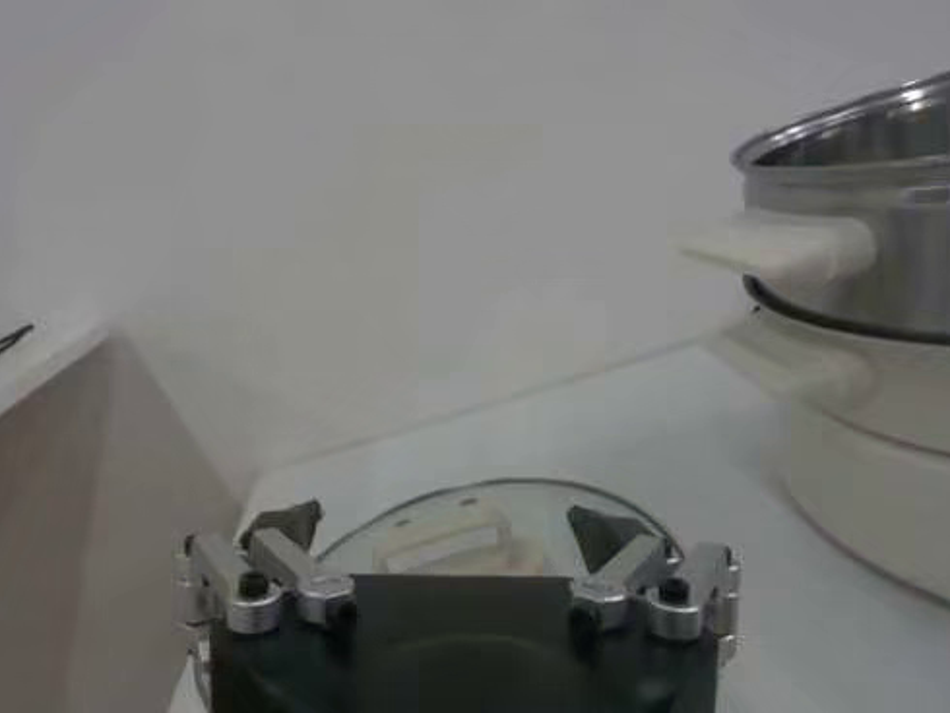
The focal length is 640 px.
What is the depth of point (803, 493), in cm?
37.1
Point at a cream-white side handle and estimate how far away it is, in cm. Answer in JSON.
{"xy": [803, 250], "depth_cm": 26.2}
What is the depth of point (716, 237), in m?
0.311
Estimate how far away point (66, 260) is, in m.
0.599
